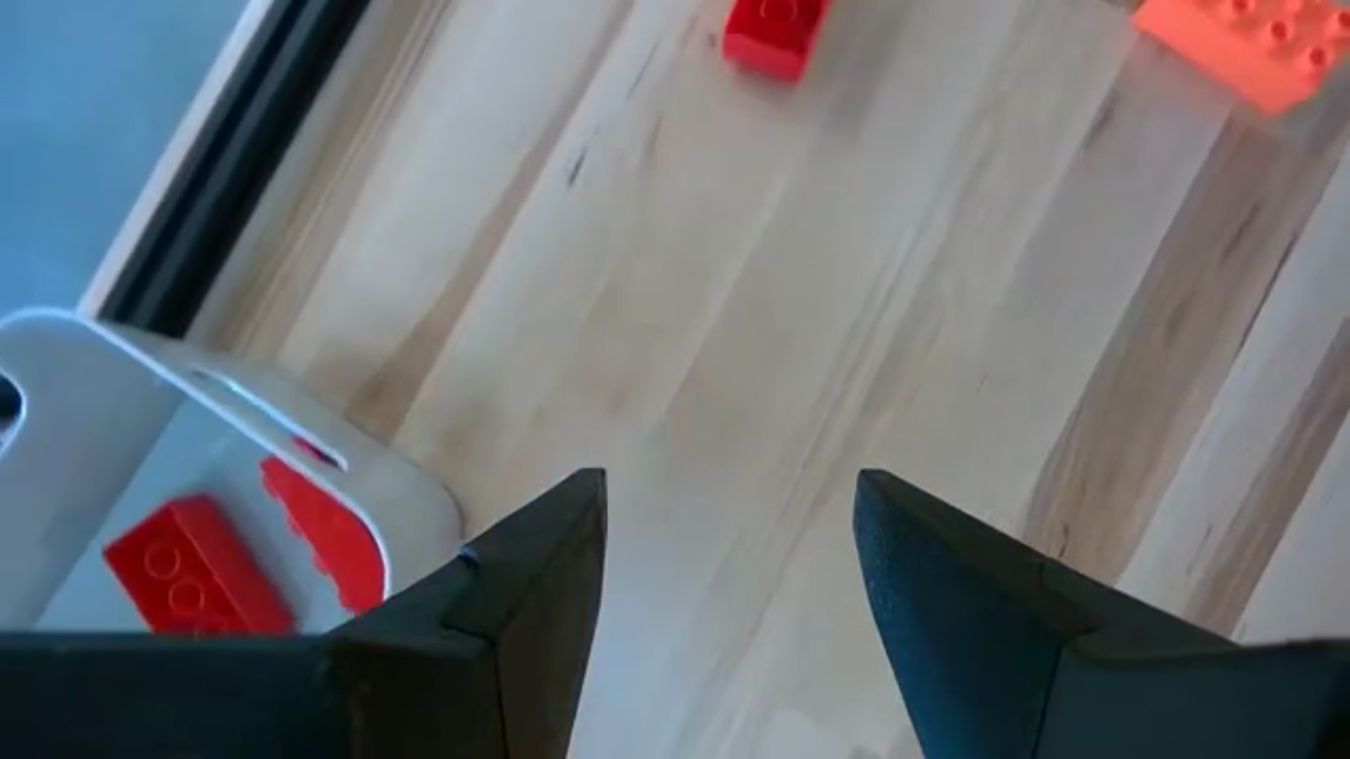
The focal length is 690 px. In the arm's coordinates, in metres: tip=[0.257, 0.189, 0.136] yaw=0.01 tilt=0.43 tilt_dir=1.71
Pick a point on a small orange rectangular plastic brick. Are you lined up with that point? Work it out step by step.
Small orange rectangular plastic brick: pixel (1268, 43)
Going straight down, the gripper lands at: (732, 467)
Offset right in the image ≈ 0.189 m
Offset up in the image ≈ 0.148 m
Image right, in the arm's axes = (cos(yaw), sin(yaw)) = (cos(0.01), sin(0.01)) = (1.000, 0.010)
Image up, in the arm's axes = (-sin(yaw), cos(yaw)) = (-0.010, 1.000)
Move = offset right × image right + offset up × image up = 0.189 × (1.000, 0.010) + 0.148 × (-0.010, 1.000) = (0.188, 0.150) m
New position = tip + move = (0.257, 0.189) + (0.188, 0.150) = (0.445, 0.339) m
Distance to move = √(0.188² + 0.150²) = 0.241 m
Lined up (within 0.02 m)? 0.241 ≥ 0.02, so no
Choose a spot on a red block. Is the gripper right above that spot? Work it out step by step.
Red block: pixel (184, 568)
Going straight down, the gripper lands at: (732, 467)
Offset right in the image ≈ -0.197 m
Offset up in the image ≈ -0.035 m
Image right, in the arm's axes = (cos(yaw), sin(yaw)) = (cos(0.01), sin(0.01)) = (1.000, 0.010)
Image up, in the arm's axes = (-sin(yaw), cos(yaw)) = (-0.010, 1.000)
Move = offset right × image right + offset up × image up = -0.197 × (1.000, 0.010) + (-0.035) × (-0.010, 1.000) = (-0.197, -0.037) m
New position = tip + move = (0.257, 0.189) + (-0.197, -0.037) = (0.060, 0.152) m
Distance to move = √((-0.197)² + (-0.037)²) = 0.200 m
Lined up (within 0.02 m)? 0.200 ≥ 0.02, so no
